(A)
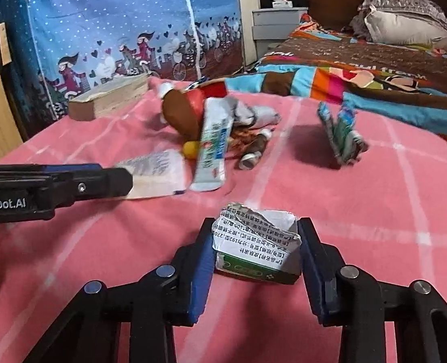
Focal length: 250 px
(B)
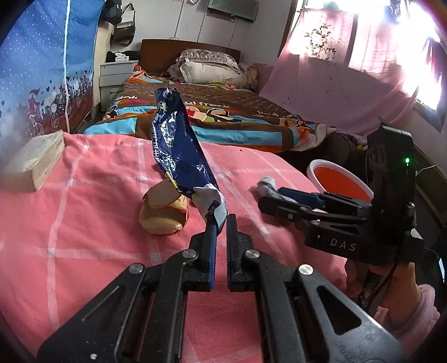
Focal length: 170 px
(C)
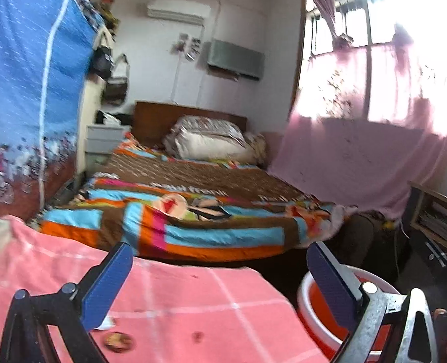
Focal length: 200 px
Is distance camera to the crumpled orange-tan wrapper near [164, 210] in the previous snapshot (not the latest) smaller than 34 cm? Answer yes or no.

yes

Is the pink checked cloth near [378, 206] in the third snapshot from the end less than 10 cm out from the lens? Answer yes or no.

no

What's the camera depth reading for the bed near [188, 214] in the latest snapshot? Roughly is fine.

about 63 cm

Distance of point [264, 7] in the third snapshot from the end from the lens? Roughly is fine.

about 182 cm

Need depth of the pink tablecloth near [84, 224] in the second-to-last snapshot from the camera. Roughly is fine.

about 12 cm

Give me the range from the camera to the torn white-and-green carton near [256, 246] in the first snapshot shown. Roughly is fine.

about 11 cm

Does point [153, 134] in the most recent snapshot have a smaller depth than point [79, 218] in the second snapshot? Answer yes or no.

no

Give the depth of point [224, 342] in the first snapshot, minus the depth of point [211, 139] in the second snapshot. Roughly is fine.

-49 cm

